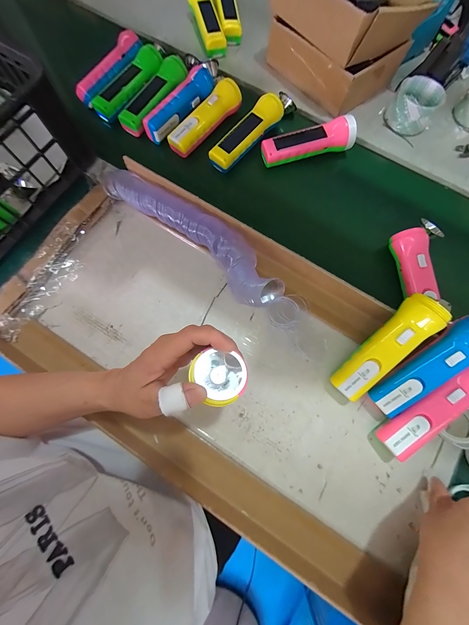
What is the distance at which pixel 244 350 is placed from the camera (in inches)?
14.76

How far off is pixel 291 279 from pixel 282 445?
0.782ft

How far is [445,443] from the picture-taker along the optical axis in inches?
13.79

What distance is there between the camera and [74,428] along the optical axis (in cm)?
36.5

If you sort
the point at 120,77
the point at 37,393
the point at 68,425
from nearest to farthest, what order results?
1. the point at 37,393
2. the point at 68,425
3. the point at 120,77

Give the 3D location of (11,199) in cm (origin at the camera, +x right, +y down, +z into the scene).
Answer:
(-36.4, -18.4, 41.8)

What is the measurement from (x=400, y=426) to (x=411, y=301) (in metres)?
0.159

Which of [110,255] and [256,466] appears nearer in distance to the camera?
[256,466]

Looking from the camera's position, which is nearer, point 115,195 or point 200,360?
point 200,360

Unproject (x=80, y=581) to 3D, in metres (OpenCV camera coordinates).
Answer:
(-0.113, 0.196, 0.187)

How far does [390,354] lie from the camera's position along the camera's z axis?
31.9 cm

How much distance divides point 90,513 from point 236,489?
0.176 meters

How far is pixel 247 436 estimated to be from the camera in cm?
35.1

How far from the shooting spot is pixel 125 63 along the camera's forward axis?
0.486 m

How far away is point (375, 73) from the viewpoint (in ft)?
1.552

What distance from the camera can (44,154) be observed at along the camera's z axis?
1.255 feet

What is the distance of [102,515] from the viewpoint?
23.2 centimetres

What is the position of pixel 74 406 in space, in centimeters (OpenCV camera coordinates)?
(-16.1, 9.5, 25.7)

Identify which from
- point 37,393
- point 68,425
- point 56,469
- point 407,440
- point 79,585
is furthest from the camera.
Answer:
point 68,425

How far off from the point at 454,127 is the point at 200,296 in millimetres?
618

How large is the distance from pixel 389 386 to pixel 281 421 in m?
0.148

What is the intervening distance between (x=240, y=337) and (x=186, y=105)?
43.7 cm

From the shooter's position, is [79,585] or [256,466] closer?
[79,585]
